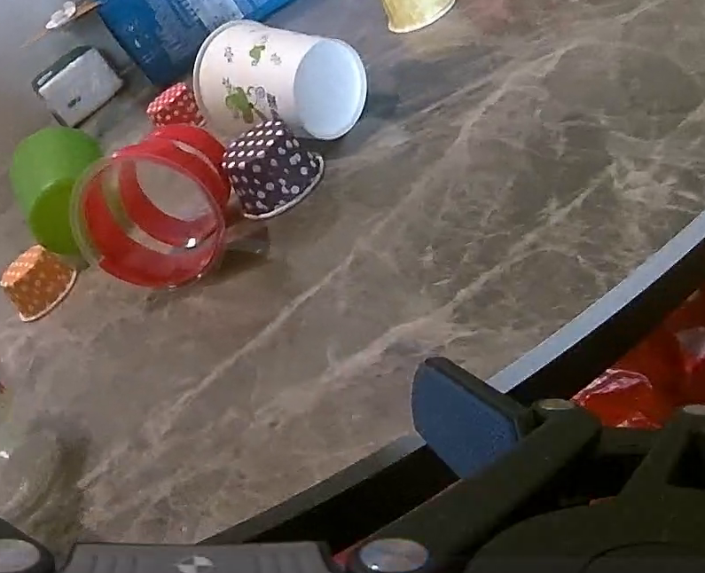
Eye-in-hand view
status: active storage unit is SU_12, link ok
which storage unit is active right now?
SU_12
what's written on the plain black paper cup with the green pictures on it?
that paper cup is white, not black
Any idea how far point (48, 521) is from the white paper cup at (279, 93) in mm? Roughly is fine.
227mm.
Is the white paper cup at (279, 93) more remote from the camera than the green cup at (53, 186)? (Y/N)
N.
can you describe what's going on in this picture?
several cups in different colours and patterns are scattered on a brownish-grey marbled surface, some of them lying on their sides. part of a black gripper shows along the bottom, and there's something shiny and red at the right edge. a blue object and a small white and dark one sit near the top left.
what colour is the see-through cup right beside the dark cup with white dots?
red
